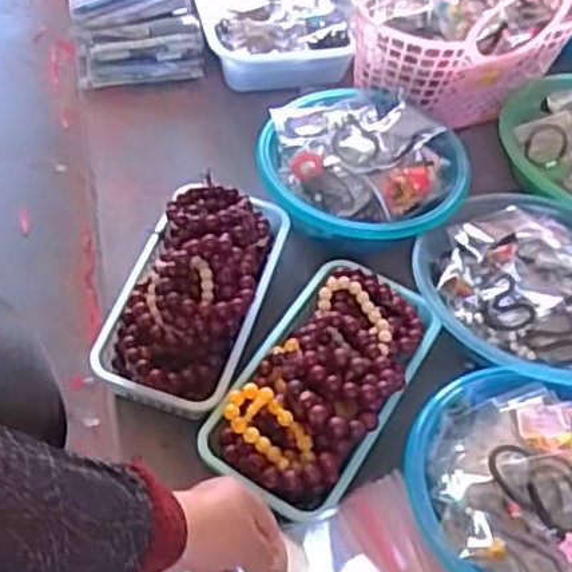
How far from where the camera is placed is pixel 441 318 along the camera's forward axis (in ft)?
2.58

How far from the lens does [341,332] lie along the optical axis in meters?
0.73

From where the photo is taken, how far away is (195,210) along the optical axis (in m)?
0.81

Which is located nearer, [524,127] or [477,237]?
[477,237]

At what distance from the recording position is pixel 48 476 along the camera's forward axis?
1.397 ft

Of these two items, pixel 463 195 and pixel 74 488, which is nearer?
pixel 74 488

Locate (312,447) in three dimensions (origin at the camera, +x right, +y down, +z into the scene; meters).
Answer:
(0.020, 0.135, 0.670)

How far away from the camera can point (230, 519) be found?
1.693 feet

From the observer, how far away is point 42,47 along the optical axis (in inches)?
54.57

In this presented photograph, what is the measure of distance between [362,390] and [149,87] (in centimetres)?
56.9

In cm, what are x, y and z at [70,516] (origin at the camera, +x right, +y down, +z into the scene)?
(-11.8, 12.5, 41.9)

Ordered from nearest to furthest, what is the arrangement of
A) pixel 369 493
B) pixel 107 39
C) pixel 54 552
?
pixel 54 552, pixel 369 493, pixel 107 39

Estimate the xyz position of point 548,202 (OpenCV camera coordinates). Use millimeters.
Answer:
(282, -91, 910)

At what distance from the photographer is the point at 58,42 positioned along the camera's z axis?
4.512 feet

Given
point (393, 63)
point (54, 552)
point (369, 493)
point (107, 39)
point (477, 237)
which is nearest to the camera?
point (54, 552)

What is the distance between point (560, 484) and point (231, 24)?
685 mm

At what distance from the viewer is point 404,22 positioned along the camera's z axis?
95.1 cm

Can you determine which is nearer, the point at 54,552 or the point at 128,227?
the point at 54,552

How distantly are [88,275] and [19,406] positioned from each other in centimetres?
64.3

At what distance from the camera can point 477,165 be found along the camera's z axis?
1031 mm

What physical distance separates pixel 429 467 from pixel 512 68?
0.51 m

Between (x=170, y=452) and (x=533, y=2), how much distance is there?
669 mm

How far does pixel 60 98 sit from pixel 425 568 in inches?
39.47
